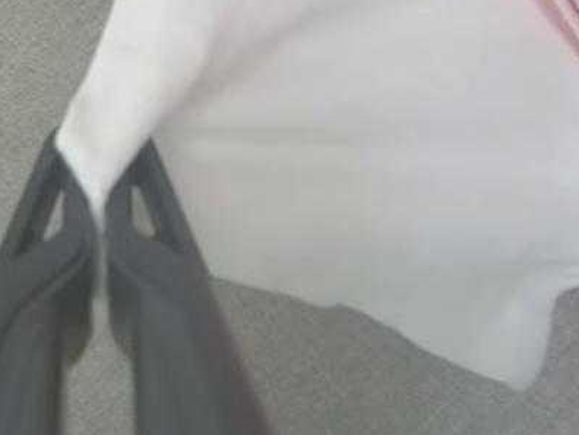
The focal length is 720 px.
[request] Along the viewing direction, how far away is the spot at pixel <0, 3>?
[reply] 31.6 centimeters
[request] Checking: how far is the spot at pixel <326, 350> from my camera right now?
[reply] 26.3 centimeters
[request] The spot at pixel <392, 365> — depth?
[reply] 26.0 centimeters
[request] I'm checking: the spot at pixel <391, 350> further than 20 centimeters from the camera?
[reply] yes
